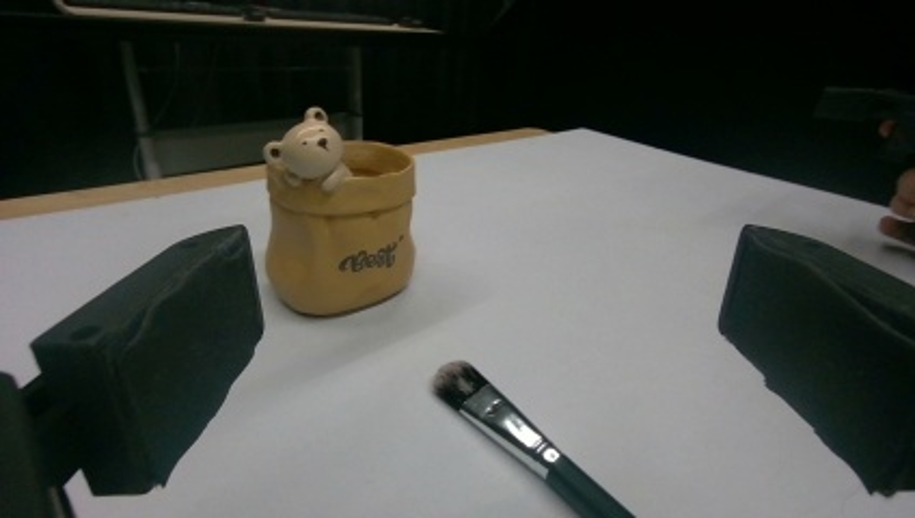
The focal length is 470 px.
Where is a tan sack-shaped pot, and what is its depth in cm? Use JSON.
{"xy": [344, 232], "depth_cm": 23.3}
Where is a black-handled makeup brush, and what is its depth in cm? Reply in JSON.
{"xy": [525, 439], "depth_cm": 18.6}
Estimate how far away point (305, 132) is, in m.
0.208
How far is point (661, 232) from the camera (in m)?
0.404
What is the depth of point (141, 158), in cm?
152.0
